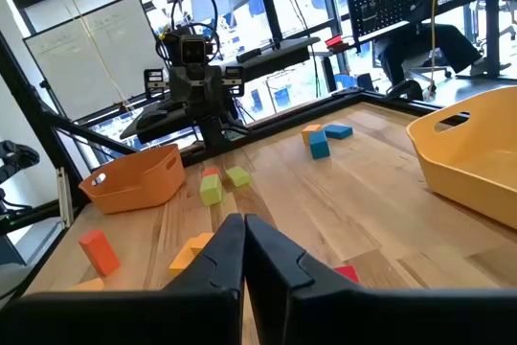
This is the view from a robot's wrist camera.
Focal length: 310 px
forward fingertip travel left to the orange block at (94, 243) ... 27.5 centimeters.
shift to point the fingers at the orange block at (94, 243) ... Left: 18.4 centimeters / down: 18.8 centimeters.
